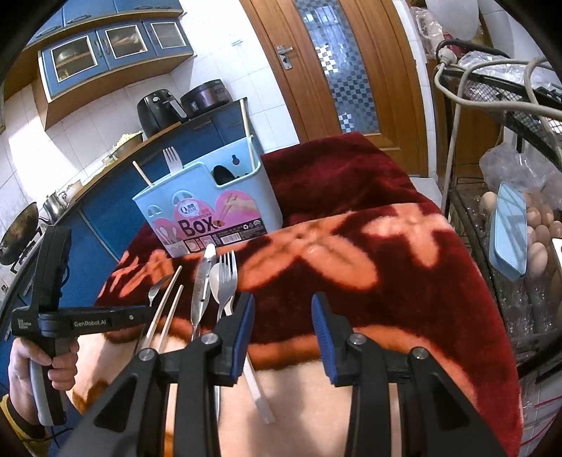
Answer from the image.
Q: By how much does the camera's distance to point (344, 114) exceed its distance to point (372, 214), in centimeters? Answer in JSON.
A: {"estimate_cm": 92}
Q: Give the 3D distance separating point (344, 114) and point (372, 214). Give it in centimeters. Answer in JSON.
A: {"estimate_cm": 124}
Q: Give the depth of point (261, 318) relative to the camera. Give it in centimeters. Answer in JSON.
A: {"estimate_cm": 17}
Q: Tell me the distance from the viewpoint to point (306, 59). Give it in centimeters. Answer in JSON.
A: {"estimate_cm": 93}
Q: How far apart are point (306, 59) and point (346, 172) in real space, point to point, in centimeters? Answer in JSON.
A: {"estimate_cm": 119}
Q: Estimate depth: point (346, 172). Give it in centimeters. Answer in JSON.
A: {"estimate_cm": 29}
